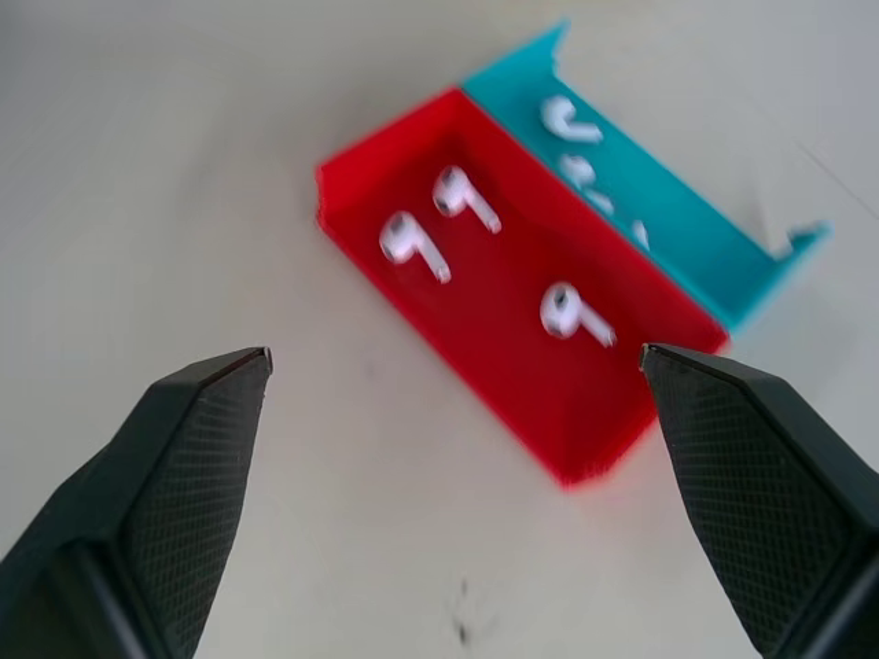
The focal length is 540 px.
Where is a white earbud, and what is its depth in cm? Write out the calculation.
Pixel: (401, 239)
Edge pixels: (401, 263), (430, 240)
Apparent size = √((430 − 401)² + (263 − 240)²) = 37 px
Physical size ≈ 1.6 cm
Depth = focal length × physical size ÷ apparent size = 540 × 1.6 ÷ 37 = 23.4 cm
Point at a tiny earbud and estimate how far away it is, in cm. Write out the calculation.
Pixel: (566, 312)
Edge pixels: (558, 337), (590, 307)
Apparent size = √((590 − 558)² + (337 − 307)²) = 44 px
Physical size ≈ 2.0 cm
Depth = focal length × physical size ÷ apparent size = 540 × 2.0 ÷ 44 = 24.5 cm
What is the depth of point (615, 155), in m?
0.275
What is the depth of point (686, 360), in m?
0.090
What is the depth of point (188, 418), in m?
0.069
